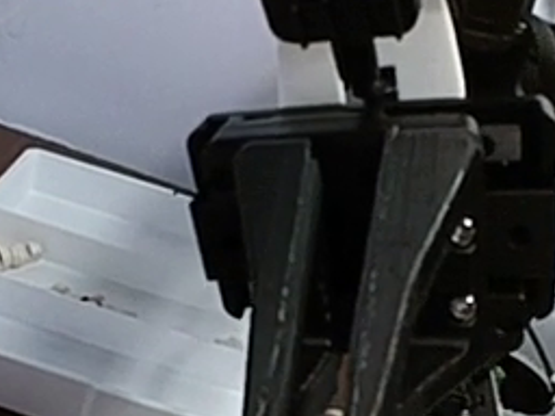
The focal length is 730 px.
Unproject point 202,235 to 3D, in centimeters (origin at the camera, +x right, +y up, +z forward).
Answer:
(-2.1, -0.8, 20.3)

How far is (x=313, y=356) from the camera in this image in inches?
6.01

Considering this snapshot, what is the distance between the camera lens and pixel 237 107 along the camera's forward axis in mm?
760

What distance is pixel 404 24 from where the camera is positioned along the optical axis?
0.160 meters

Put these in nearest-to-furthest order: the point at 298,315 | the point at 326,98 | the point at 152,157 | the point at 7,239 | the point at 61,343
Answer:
the point at 298,315, the point at 326,98, the point at 61,343, the point at 7,239, the point at 152,157

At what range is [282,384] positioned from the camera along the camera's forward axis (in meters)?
0.134

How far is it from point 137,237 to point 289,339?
0.489m

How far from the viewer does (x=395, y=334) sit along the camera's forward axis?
0.441 feet

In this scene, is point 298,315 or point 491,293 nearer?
point 298,315

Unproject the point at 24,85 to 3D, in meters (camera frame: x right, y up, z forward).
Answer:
(-0.284, 0.141, 0.786)

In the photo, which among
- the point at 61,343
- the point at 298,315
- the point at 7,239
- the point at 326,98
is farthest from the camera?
the point at 7,239

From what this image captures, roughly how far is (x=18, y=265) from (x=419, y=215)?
425 mm

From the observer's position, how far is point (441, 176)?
156 mm

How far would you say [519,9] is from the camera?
0.761 ft

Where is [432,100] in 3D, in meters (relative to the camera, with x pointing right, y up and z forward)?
(0.040, 0.028, 0.184)

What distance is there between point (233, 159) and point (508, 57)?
0.127 m

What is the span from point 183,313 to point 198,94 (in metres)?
0.300

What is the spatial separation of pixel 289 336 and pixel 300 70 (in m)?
0.084

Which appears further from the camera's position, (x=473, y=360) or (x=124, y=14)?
(x=124, y=14)

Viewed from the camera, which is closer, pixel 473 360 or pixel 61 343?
pixel 473 360

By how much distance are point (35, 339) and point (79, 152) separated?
0.374m

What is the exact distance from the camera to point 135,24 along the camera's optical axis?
29.28 inches

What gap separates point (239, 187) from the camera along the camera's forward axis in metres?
0.171
